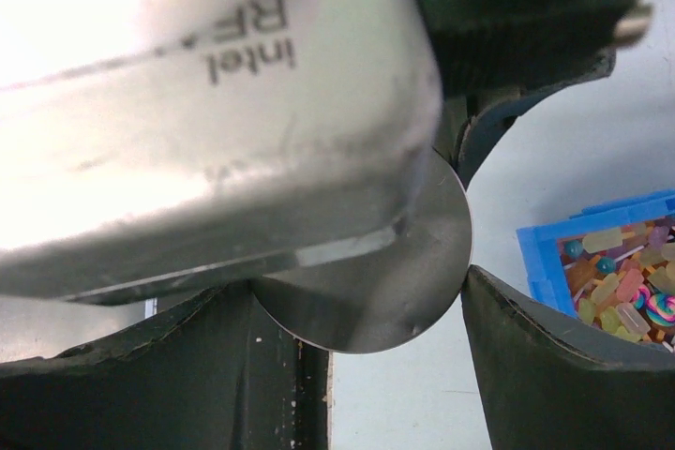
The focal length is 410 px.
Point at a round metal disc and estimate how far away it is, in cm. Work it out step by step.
Position in the image: (358, 304)
Edge pixels: (296, 336), (469, 211)
Size in pixels = √((469 − 296)² + (336 − 211)²) = 213 px
Actual size ≈ 7.3 cm
Distance from the camera = focal length × actual size ÷ size in pixels = 410 × 7.3 ÷ 213 = 14.1 cm
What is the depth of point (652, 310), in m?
0.311
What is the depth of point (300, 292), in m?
0.138
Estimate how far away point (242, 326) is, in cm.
13.2
